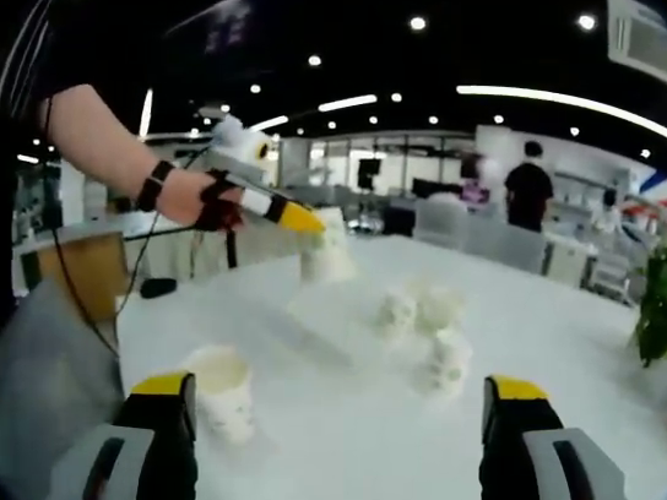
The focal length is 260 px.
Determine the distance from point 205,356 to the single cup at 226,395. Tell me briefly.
They're about 6.3 cm apart.
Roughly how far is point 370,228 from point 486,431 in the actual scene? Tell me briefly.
Estimated: 532.0 cm.
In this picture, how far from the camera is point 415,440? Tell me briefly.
Maybe 22.4 cm.
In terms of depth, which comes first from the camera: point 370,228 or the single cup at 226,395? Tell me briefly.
The single cup at 226,395 is closest.
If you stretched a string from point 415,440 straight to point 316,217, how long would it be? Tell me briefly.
Close to 28.2 cm.
